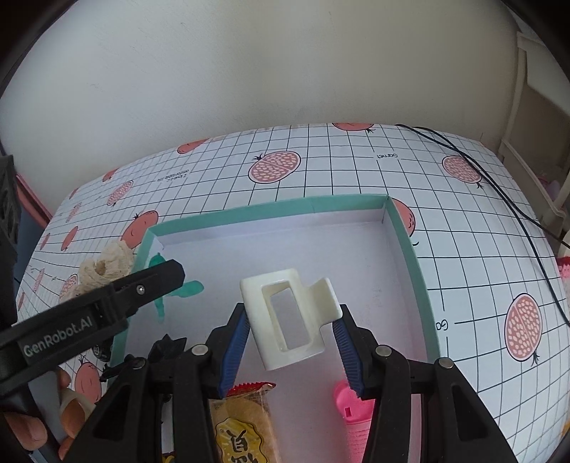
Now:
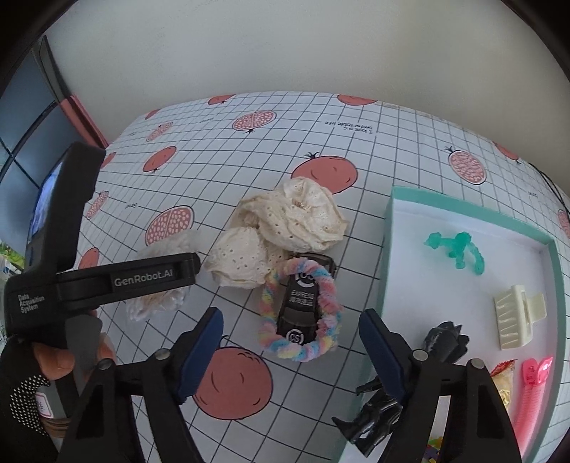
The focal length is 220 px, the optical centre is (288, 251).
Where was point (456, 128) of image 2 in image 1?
[282, 129]
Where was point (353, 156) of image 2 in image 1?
[161, 206]
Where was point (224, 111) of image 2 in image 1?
[108, 187]
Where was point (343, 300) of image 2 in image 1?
hidden
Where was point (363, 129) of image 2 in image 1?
[181, 175]
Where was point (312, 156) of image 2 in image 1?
[137, 216]
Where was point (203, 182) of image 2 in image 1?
[84, 254]
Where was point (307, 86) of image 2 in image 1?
[169, 143]
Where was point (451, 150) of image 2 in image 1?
[259, 158]
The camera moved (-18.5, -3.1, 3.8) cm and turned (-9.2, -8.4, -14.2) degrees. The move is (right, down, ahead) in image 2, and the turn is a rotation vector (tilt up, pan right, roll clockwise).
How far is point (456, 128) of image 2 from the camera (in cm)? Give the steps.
Same point in image 1: (282, 129)
Lens distortion: too large to triangulate
Depth ≈ 23.5 cm
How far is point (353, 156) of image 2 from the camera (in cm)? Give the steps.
Same point in image 1: (161, 206)
Lens distortion: too large to triangulate
Depth ≈ 22.6 cm
